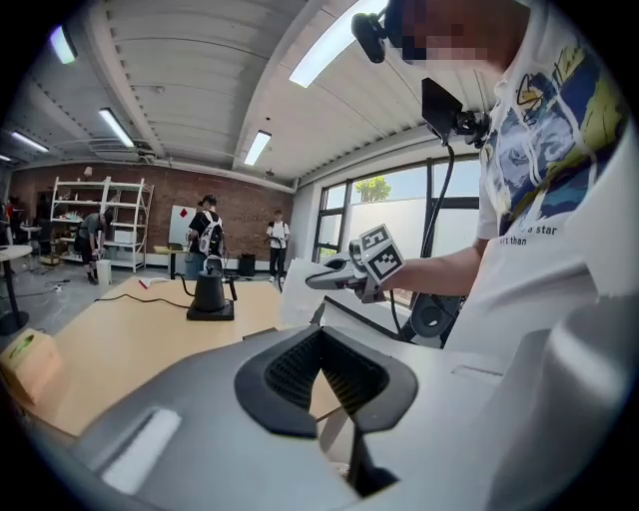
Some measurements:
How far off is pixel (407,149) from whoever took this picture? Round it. approx. 1.7 metres
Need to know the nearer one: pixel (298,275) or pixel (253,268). pixel (298,275)
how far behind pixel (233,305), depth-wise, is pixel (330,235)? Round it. approx. 2.9 metres
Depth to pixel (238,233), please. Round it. approx. 3.7 metres
